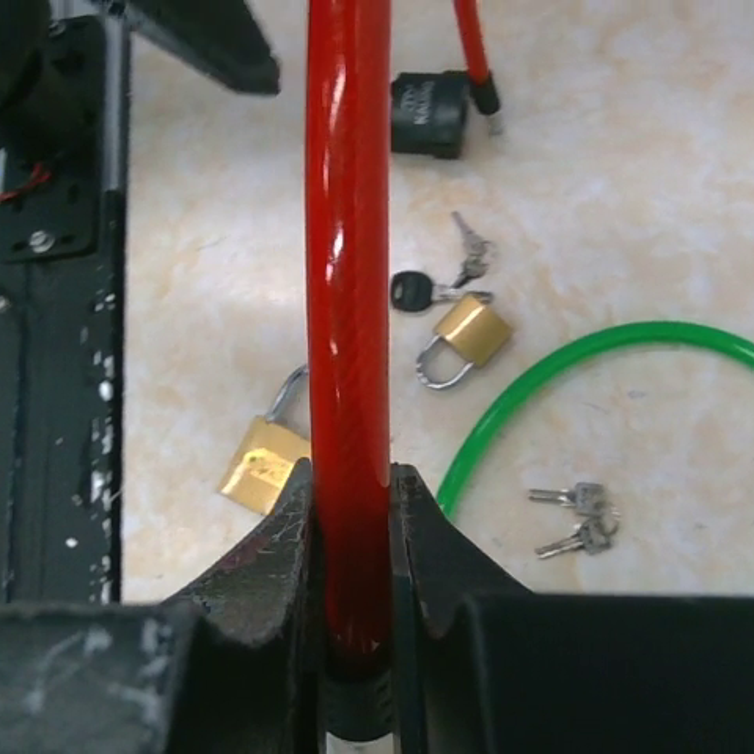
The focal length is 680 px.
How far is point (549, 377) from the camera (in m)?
0.388
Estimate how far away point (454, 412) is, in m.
0.401
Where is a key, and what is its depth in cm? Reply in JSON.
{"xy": [413, 289], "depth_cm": 42.0}
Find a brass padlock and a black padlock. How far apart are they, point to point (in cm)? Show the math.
Brass padlock: pixel (473, 329), depth ~ 39.9 cm
Black padlock: pixel (431, 106), depth ~ 42.8 cm
Gap in the image plane ~ 14.5 cm
Depth gap = 42.8 - 39.9 = 2.9 cm
Straight-line distance = sqrt(gap in the image plane**2 + depth gap**2) = sqrt(14.5**2 + 2.9**2) = 14.8 cm
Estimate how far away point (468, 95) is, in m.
0.433
